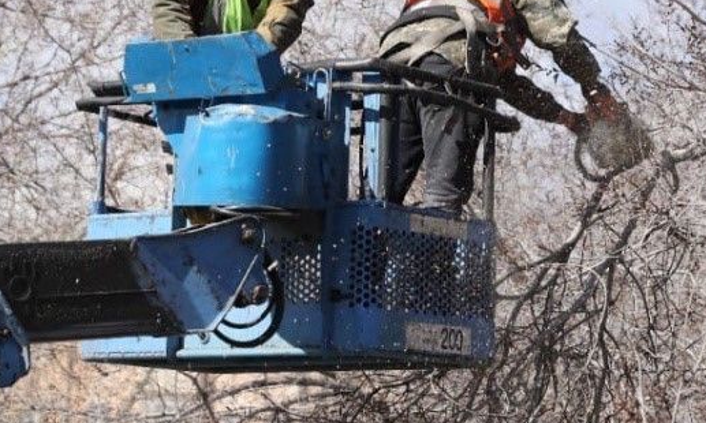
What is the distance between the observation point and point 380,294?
14.4m

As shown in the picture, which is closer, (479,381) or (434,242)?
(434,242)

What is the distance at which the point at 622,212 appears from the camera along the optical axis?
17.2m

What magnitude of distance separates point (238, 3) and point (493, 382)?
258 centimetres

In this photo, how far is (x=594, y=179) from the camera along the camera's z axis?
1684 cm

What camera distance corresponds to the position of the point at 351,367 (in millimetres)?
15032

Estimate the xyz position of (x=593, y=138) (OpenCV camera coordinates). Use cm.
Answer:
(97, -29, 1716)

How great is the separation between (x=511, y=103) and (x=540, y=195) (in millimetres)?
11143

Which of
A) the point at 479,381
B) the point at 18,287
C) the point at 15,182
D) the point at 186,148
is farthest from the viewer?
the point at 15,182

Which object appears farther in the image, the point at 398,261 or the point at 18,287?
the point at 398,261

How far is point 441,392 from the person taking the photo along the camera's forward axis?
18.4m

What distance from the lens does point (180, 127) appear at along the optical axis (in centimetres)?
1435

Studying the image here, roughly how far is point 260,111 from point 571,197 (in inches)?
242

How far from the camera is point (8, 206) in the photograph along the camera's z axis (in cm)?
3367

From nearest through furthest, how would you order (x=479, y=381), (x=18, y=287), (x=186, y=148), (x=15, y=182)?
1. (x=18, y=287)
2. (x=186, y=148)
3. (x=479, y=381)
4. (x=15, y=182)

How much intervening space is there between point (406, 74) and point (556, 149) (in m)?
11.5

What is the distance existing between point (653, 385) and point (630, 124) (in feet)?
3.84

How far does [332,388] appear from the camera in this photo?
60.5ft

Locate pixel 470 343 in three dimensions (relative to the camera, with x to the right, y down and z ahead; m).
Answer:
(0.42, 0.47, 15.11)

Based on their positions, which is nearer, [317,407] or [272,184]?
[272,184]

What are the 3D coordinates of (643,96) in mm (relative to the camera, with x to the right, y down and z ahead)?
(1160, -460, 16982)

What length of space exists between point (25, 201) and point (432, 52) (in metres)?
17.5

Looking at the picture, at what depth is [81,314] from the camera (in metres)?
12.2
